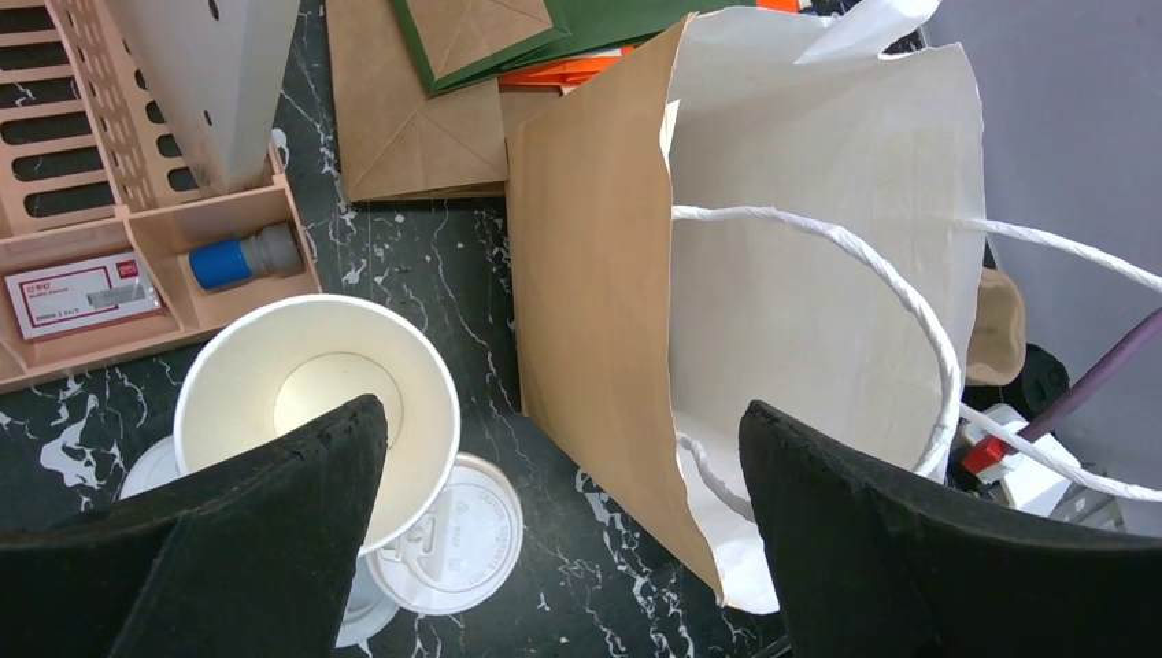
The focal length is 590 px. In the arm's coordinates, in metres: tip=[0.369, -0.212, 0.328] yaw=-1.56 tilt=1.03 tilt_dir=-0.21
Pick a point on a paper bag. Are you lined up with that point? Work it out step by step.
Paper bag: at (688, 318)
Spot straight below the gripper: (422, 401)
Error right in the picture ≈ 0.176 m
Error up in the picture ≈ 0.060 m
Picture right, in the arm's axes = (cos(yaw), sin(yaw)) = (cos(-1.56), sin(-1.56)) = (0.011, -1.000)
Picture up, in the arm's axes = (-sin(yaw), cos(yaw)) = (1.000, 0.011)
Move = error right · picture right + error up · picture up = 0.176 · (0.011, -1.000) + 0.060 · (1.000, 0.011) = (0.062, -0.175) m
Goal = tip + move = (0.369, -0.212) + (0.062, -0.175) = (0.431, -0.387) m
Length of the move = √(0.062² + (-0.175)²) = 0.186 m
Lined up (within 0.02 m)? 0.186 ≥ 0.02, so no
